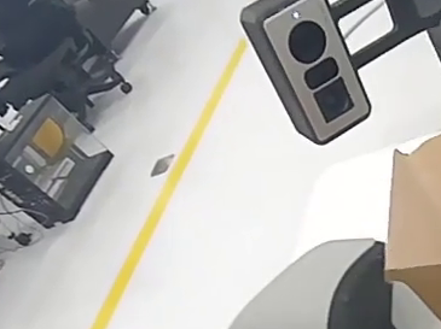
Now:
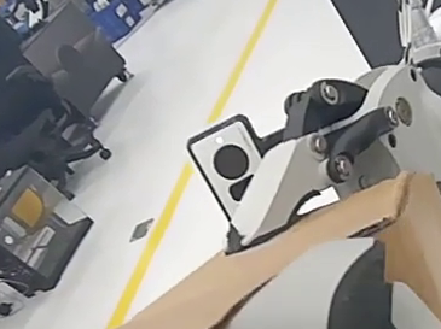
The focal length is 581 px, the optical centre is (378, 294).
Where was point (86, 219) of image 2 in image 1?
[106, 153]
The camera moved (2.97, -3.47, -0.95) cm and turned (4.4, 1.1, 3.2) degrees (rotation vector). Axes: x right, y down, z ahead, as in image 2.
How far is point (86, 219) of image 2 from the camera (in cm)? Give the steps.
Same point in image 1: (106, 153)
Lens distortion: too large to triangulate
Depth ~ 299.1 cm
